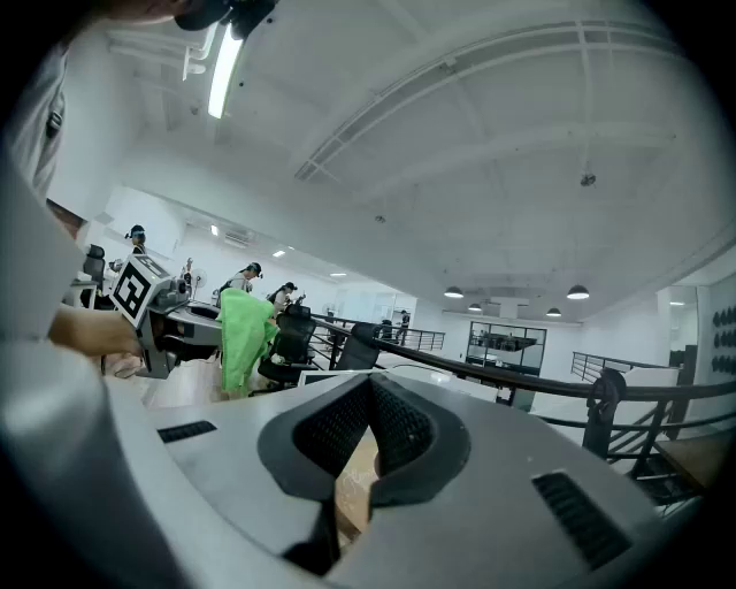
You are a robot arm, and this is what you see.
the depth at pixel x=443, y=154? Reply in plain English. Answer: Depth: 2.08 m.
What's the camera's distance to pixel x=510, y=275? Reply in plain English. Answer: 4.64 m from the camera.
Of pixel x=438, y=255 and pixel x=495, y=166, which has the smaller depth? Reply in plain English. Answer: Pixel x=495, y=166, I think.
I need to know: is pixel x=225, y=186 nearer the camera than pixel x=451, y=292 is? Write 1 for yes and 0 for no. Answer: 1
Tell me how far it is between pixel x=225, y=186 and pixel x=443, y=154. Reply in plain English. Answer: ~3.60 m
